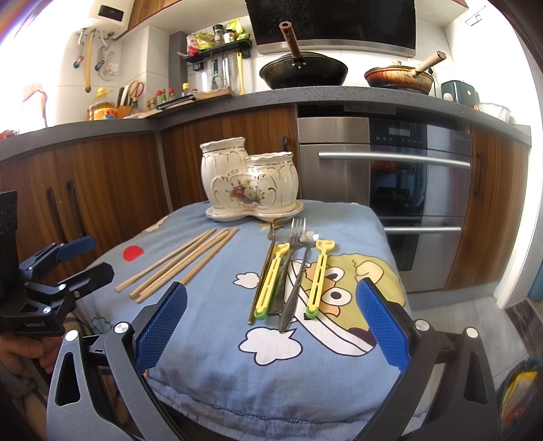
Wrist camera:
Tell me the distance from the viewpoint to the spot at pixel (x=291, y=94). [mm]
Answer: Around 473 millimetres
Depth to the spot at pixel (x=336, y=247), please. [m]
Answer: Around 0.266 metres
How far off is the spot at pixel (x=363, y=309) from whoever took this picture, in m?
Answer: Around 0.100 metres
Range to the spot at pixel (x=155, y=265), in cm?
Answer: Around 25.3 centimetres
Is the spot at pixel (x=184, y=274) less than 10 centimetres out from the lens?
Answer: No
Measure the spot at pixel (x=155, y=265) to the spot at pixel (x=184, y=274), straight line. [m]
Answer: Around 0.057 metres
